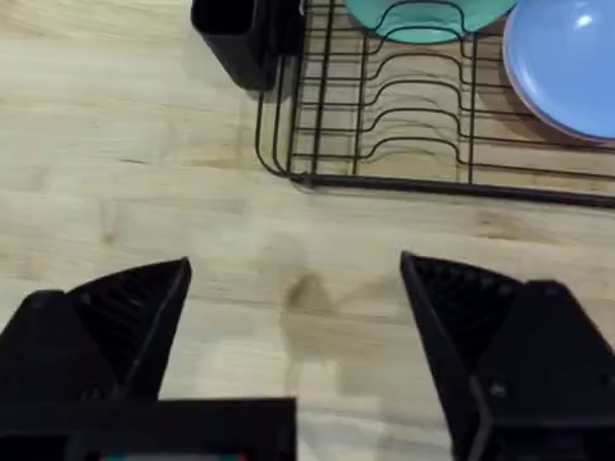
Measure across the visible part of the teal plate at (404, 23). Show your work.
Actual size ≈ 13.0 cm
Edges: (358, 21), (493, 21)
Size in the image = 493 - 358 = 135 px
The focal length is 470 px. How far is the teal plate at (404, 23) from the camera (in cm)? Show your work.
Depth = focal length * actual size / size in the image = 470 * 13.0 / 135 = 45.3 cm
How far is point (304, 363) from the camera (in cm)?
45.0
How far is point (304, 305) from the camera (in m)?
0.458
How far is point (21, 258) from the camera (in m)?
0.494
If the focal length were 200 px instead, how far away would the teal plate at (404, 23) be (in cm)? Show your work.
Depth = focal length * actual size / size in the image = 200 * 13.0 / 135 = 19.3 cm
